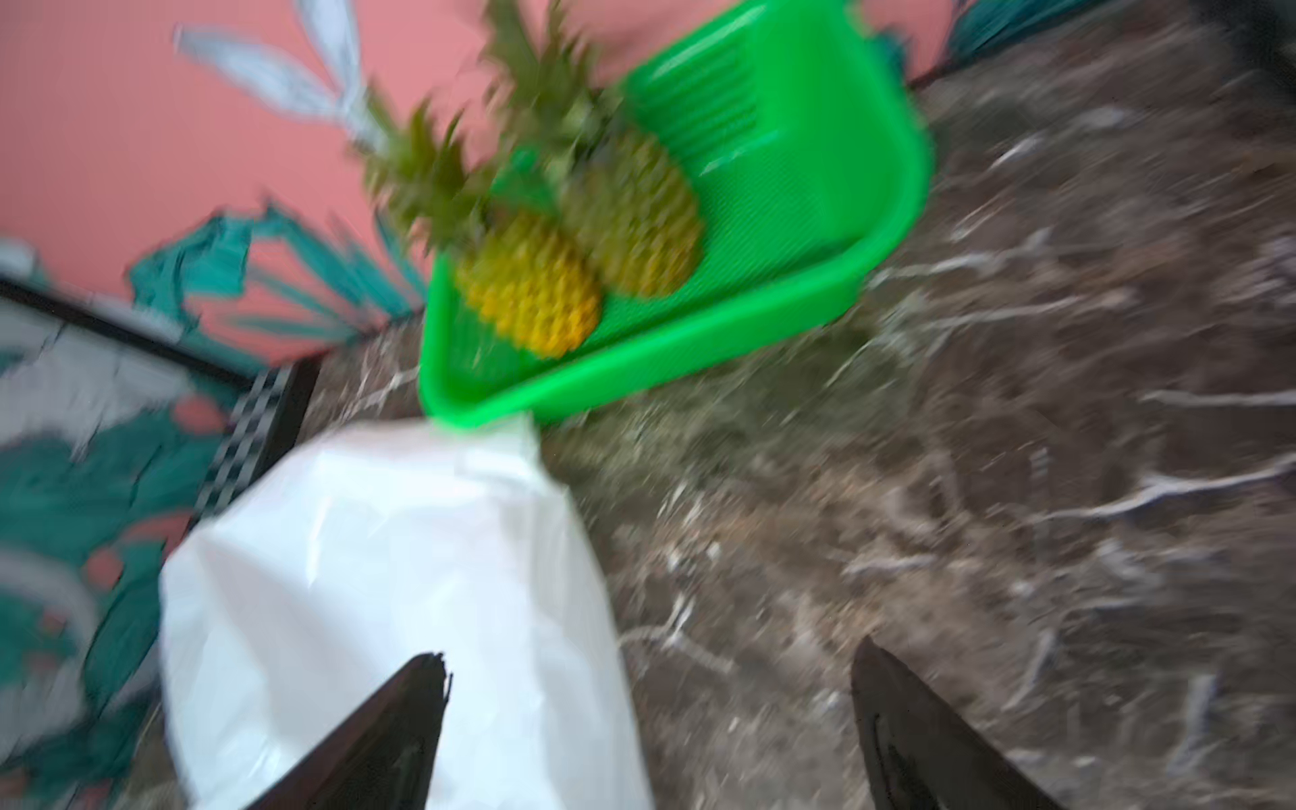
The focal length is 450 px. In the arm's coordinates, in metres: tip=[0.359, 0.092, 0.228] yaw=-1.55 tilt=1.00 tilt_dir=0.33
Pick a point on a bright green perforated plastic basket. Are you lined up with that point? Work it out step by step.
Bright green perforated plastic basket: at (771, 102)
Where the gripper would land if lowered straight down: (802, 668)
Gap right in the picture ≈ 0.043 m (measured parallel to the ground, though from here the point appears left of the landing spot)
Gap up in the picture ≈ 0.398 m
Picture right, in the arm's axes = (cos(yaw), sin(yaw)) = (cos(-1.55), sin(-1.55)) = (0.021, -1.000)
Picture up, in the arm's axes = (-sin(yaw), cos(yaw)) = (1.000, 0.021)
Move = gap right × picture right + gap up × picture up = 0.043 × (0.021, -1.000) + 0.398 × (1.000, 0.021) = (0.399, -0.035) m
Goal = tip + move = (0.359, 0.092) + (0.399, -0.035) = (0.758, 0.057) m
Length of the move = √(0.399² + (-0.035)²) = 0.401 m
Lined up (within 0.02 m)? 0.401 ≥ 0.02, so no
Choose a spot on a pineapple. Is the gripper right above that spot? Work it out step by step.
Pineapple: at (628, 200)
Where the gripper would land if lowered straight down: (802, 668)
Gap right in the picture ≈ -0.063 m
Gap up in the picture ≈ 0.281 m
Picture right, in the arm's axes = (cos(yaw), sin(yaw)) = (cos(-1.55), sin(-1.55)) = (0.021, -1.000)
Picture up, in the arm's axes = (-sin(yaw), cos(yaw)) = (1.000, 0.021)
Move = gap right × picture right + gap up × picture up = -0.063 × (0.021, -1.000) + 0.281 × (1.000, 0.021) = (0.280, 0.069) m
Goal = tip + move = (0.359, 0.092) + (0.280, 0.069) = (0.639, 0.161) m
Length of the move = √(0.280² + 0.069²) = 0.288 m
Lined up (within 0.02 m)? 0.288 ≥ 0.02, so no
